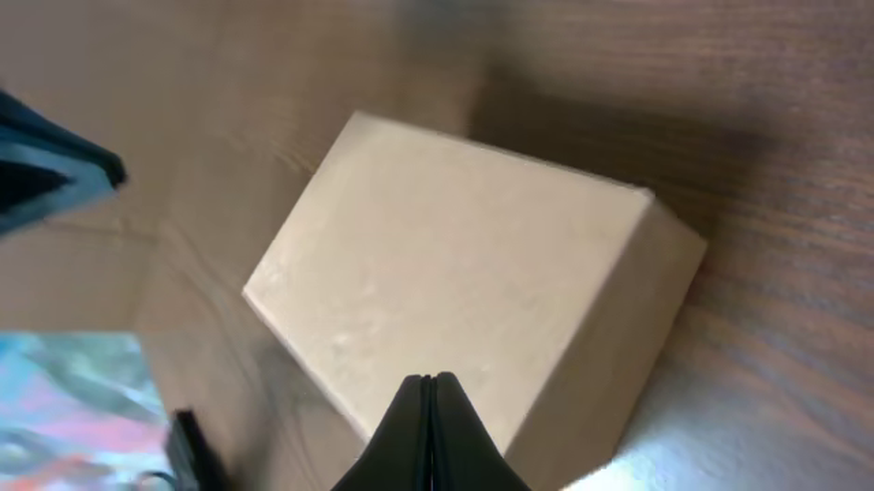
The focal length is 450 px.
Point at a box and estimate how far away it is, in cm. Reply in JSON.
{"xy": [469, 261], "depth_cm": 19.3}
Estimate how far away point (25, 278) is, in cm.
77.9
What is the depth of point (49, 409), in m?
0.877
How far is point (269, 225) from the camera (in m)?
0.544
